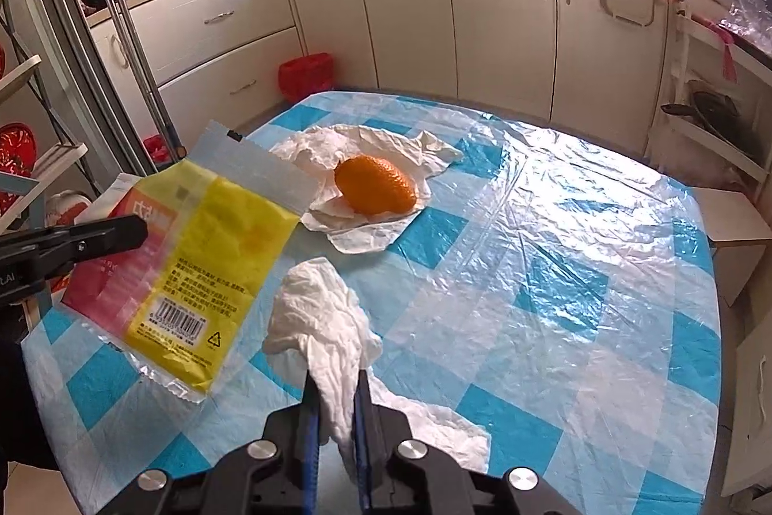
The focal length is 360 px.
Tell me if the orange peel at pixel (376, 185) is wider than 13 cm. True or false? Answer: false
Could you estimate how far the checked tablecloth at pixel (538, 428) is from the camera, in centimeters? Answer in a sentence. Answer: Along the camera's viewing axis, the checked tablecloth at pixel (538, 428) is 14.1 cm out.
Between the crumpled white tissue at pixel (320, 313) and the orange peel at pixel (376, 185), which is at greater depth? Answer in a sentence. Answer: Of the crumpled white tissue at pixel (320, 313) and the orange peel at pixel (376, 185), the one with the larger depth is the orange peel.
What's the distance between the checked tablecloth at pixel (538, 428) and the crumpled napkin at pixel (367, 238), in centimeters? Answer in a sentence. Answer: Measured point to point, the checked tablecloth at pixel (538, 428) and the crumpled napkin at pixel (367, 238) are 15.7 cm apart.
